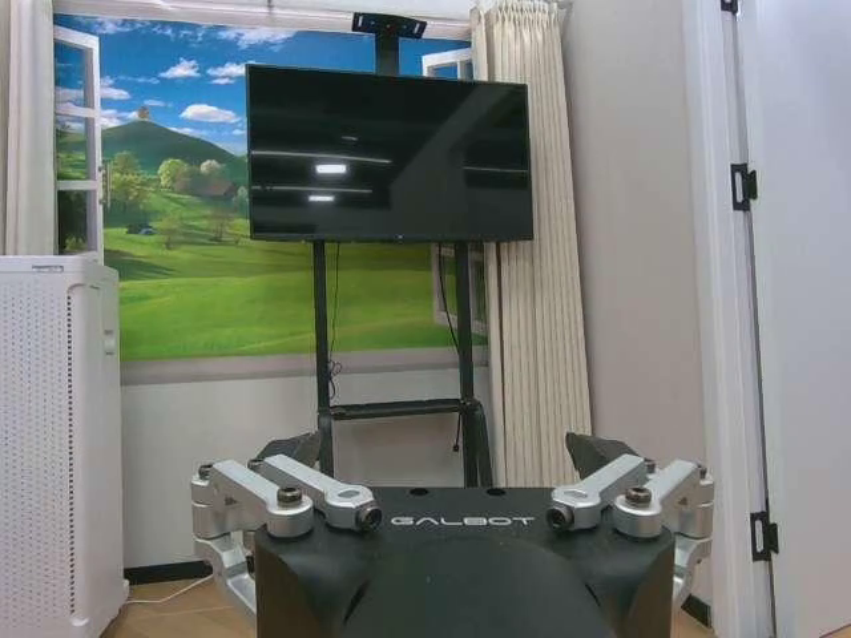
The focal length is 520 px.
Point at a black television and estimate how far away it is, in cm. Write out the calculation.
Location: (388, 154)
Edge pixels: (248, 152), (530, 155)
Apparent span = sqrt((530 - 248)**2 + (155 - 152)**2) = 282 px
Actual span ~ 94.6 cm
Distance = focal length * actual span / apparent span = 520 * 94.6 / 282 = 174.4 cm
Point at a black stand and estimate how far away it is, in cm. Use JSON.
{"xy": [394, 411], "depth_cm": 167.3}
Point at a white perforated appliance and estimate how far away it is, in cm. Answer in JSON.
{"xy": [52, 440], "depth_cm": 127.8}
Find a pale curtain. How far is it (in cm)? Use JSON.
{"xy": [533, 266], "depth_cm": 192.4}
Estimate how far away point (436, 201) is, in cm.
175.4
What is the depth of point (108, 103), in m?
1.80
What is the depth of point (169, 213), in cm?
182.7
